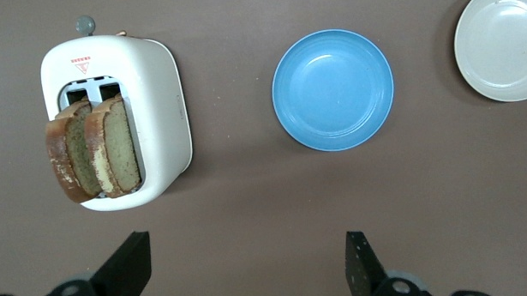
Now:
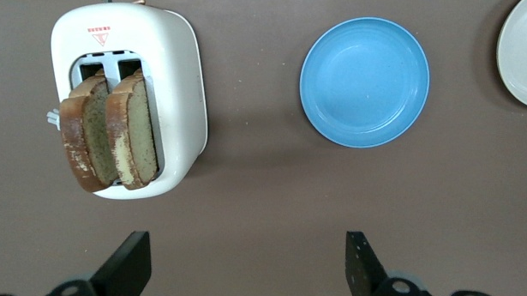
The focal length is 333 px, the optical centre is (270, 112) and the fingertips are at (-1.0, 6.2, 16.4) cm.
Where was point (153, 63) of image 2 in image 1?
[130, 86]
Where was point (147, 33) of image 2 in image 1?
[123, 59]
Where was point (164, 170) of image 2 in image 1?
[145, 180]
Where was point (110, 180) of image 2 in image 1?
[96, 192]
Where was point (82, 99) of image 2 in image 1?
[65, 120]
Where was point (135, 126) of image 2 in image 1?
[113, 141]
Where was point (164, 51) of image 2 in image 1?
[139, 74]
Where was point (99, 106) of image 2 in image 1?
[83, 126]
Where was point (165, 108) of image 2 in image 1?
[143, 124]
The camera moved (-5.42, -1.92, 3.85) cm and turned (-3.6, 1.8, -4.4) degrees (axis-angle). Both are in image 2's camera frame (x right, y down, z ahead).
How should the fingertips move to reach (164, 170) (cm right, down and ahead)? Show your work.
In image 1: (145, 180)
Lens distortion: small
Corrected for the turn = (145, 180) rotated by (3.6, -1.8, 4.4) degrees = (130, 149)
Disparity in x = 130 - 164 = -34 px
Pixels from centre = 130 - 270 = -140 px
Depth = (focal length * move right - pixels from centre * move ahead) / disparity = (333 * (-5.42) - (-140) * 3.85) / (-34) = (-1804.86 - (-539)) / (-34) = -1265.86 / (-34) = 37.2 cm
Right of the camera = (x - centre x) * depth / focal length = (164 - 270) * 37.2 / 333 = -11.8 cm
Down from the camera = (y - centre y) * depth / focal length = (170 - 112) * 37.2 / 333 = 6.5 cm
Offset = (right, down, depth) - fingertips = (-11.8, 6.5, 37.2) - (-1.0, 6.2, 16.4) = (-10.8, 0.3, 20.8) cm
Between the fingers? no
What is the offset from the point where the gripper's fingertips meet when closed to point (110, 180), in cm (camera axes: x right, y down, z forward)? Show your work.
In image 1: (96, 192)
Lens distortion: small
Corrected for the turn = (96, 192) rotated by (3.6, -1.8, 4.4) degrees = (80, 157)
Disparity in x = 80 - 110 = -30 px
Pixels from centre = 80 - 270 = -190 px
Depth = (focal length * move right - pixels from centre * move ahead) / disparity = (333 * (-5.42) - (-190) * 3.85) / (-30) = (-1804.86 - (-731.5)) / (-30) = -1073.36 / (-30) = 35.8 cm
Right of the camera = (x - centre x) * depth / focal length = (110 - 270) * 35.8 / 333 = -17.2 cm
Down from the camera = (y - centre y) * depth / focal length = (180 - 112) * 35.8 / 333 = 7.3 cm
Offset = (right, down, depth) - fingertips = (-17.2, 7.3, 35.8) - (-1.0, 6.2, 16.4) = (-16.2, 1.1, 19.4) cm
Between the fingers? no
